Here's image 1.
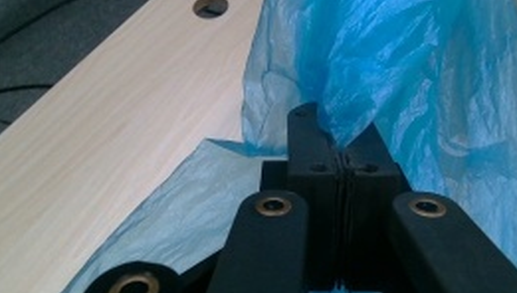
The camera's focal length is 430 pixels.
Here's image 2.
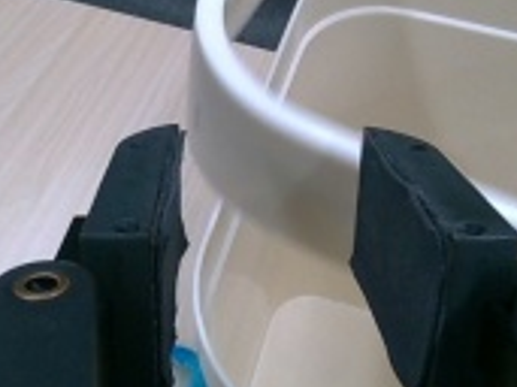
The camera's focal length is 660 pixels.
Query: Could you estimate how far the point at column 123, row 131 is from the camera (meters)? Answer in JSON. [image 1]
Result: {"value_m": 0.500}
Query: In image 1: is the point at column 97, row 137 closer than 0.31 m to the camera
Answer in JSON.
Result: {"value": false}
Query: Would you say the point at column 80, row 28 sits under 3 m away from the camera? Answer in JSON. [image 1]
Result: {"value": true}
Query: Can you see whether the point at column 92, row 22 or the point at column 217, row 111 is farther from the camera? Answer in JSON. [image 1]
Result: {"value": "point at column 92, row 22"}
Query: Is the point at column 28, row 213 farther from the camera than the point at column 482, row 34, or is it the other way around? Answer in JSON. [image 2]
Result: {"value": "point at column 28, row 213"}
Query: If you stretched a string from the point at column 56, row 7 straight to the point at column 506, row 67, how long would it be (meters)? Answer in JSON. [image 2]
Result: {"value_m": 0.521}
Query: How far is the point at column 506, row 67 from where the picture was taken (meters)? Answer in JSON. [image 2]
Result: {"value_m": 0.244}
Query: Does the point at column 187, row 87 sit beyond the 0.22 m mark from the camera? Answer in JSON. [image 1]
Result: {"value": true}
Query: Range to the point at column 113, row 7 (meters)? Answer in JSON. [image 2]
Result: {"value_m": 1.516}
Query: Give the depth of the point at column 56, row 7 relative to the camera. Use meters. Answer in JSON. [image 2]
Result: {"value_m": 0.647}
